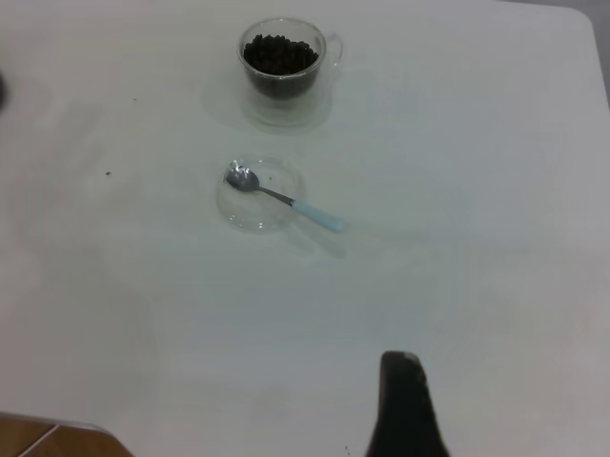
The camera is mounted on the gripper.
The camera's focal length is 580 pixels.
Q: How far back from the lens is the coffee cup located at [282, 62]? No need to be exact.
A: ~58 cm.
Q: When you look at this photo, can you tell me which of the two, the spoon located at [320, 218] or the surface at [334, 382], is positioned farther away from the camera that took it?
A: The spoon located at [320, 218].
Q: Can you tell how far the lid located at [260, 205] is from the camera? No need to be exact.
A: ~56 cm.
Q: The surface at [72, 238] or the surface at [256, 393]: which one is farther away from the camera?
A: The surface at [72, 238].
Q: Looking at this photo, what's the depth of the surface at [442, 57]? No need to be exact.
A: ~67 cm.
